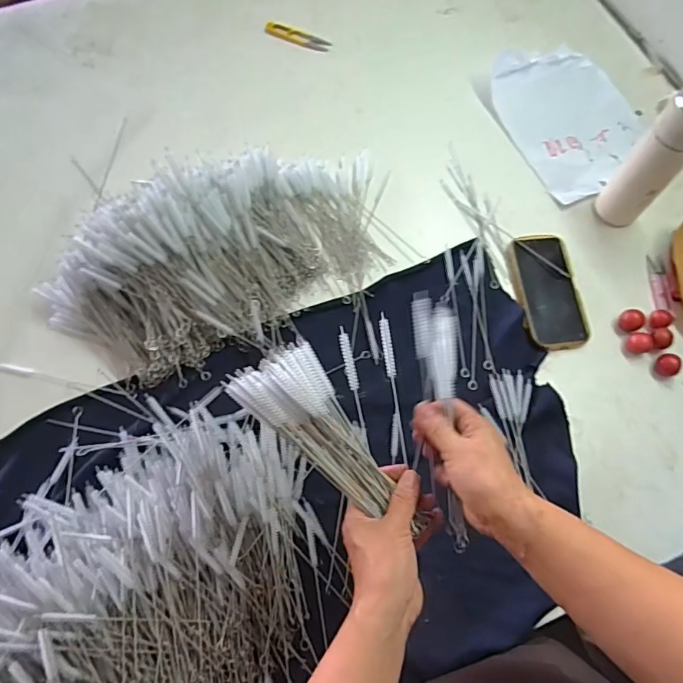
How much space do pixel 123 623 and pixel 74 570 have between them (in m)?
0.075

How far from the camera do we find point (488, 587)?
54.8cm

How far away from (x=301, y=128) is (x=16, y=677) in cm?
77.1

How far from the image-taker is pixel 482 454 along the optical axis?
0.386m

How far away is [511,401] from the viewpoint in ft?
2.056

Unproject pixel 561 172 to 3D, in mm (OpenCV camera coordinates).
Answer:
(333, -256, 751)

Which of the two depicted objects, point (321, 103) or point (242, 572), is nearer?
point (242, 572)

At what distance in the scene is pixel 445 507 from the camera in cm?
44.5

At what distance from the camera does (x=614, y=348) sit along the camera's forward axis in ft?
2.168

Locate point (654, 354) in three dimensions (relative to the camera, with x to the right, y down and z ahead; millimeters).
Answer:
(412, 18, 653)

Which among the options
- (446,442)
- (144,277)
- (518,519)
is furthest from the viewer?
(144,277)

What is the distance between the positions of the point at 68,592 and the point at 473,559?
0.432 meters

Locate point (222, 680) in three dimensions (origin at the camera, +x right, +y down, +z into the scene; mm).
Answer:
(-124, 353, 516)

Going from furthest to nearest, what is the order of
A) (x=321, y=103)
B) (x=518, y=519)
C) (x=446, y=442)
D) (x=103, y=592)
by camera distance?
1. (x=321, y=103)
2. (x=103, y=592)
3. (x=446, y=442)
4. (x=518, y=519)

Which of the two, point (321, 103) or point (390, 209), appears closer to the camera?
point (390, 209)

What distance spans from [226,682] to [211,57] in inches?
34.69

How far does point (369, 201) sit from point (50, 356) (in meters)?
0.491

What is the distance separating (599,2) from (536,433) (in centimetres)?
77.7

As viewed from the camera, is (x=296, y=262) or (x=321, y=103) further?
(x=321, y=103)

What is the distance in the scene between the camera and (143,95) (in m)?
0.774

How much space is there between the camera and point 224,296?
2.078ft

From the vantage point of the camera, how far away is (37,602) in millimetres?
498

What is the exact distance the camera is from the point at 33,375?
2.135 feet
